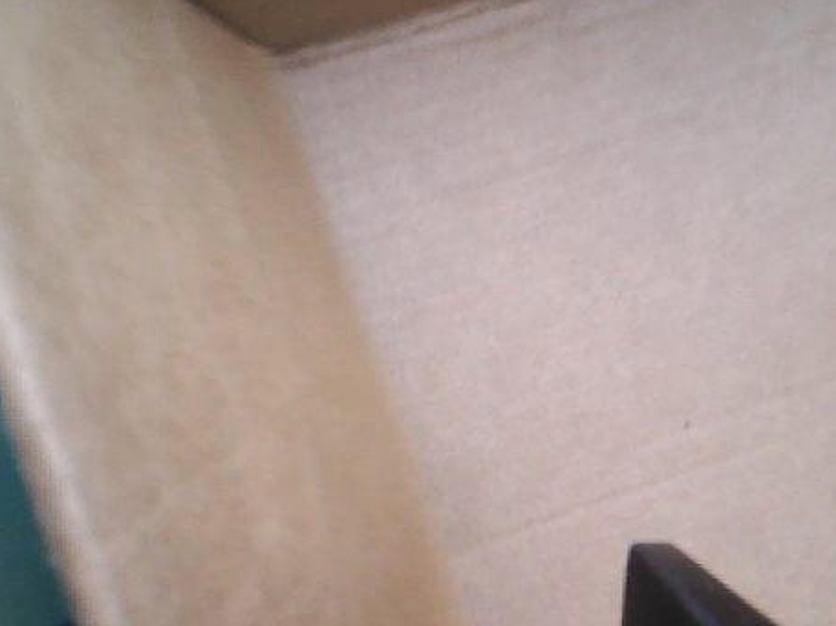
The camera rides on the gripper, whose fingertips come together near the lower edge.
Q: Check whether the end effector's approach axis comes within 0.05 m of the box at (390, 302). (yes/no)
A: yes
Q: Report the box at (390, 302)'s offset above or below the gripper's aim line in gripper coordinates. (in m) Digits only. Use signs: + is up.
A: 0.021
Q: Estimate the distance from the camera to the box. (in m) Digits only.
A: 0.186
